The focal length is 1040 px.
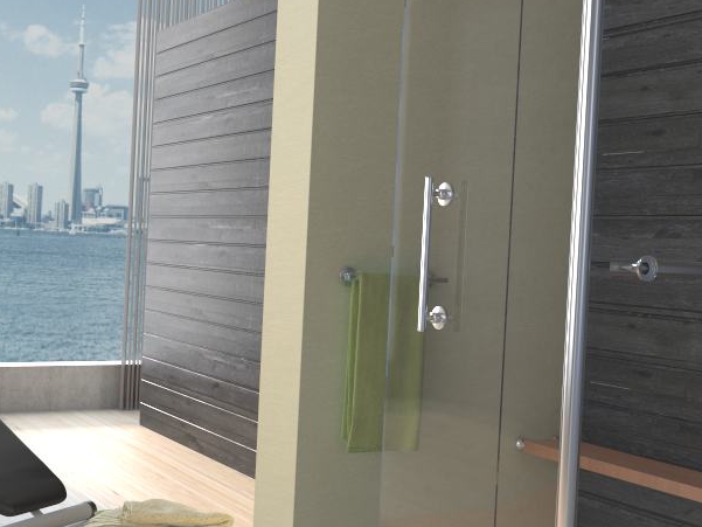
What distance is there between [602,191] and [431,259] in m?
0.42

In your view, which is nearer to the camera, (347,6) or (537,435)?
(537,435)

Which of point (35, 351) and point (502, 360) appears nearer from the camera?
point (502, 360)

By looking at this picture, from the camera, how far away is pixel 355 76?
97.4 inches

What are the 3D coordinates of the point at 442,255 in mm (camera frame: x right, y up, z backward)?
(177, 16, -2029)

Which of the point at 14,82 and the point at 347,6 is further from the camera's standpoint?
the point at 14,82

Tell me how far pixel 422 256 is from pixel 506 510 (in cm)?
49

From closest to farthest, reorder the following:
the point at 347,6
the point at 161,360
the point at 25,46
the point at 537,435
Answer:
1. the point at 537,435
2. the point at 347,6
3. the point at 161,360
4. the point at 25,46

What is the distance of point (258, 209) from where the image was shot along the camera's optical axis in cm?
452

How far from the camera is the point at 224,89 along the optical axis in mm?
4849

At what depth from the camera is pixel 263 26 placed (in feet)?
14.9

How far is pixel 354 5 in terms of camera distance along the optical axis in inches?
97.0

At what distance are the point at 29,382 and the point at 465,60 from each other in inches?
176

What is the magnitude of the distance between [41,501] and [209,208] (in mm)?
1853

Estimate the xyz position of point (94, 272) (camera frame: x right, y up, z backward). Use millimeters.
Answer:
(-8634, -313, -34497)

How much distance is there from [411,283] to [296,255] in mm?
435

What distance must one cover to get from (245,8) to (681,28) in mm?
3137

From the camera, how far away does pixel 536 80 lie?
1821 millimetres

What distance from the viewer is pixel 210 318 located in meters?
4.89

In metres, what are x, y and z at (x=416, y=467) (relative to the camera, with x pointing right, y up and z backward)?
(0.13, -0.41, -2.08)

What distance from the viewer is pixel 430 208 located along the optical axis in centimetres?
199

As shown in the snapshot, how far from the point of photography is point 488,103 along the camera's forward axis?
6.32 feet

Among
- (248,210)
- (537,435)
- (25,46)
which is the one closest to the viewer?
(537,435)
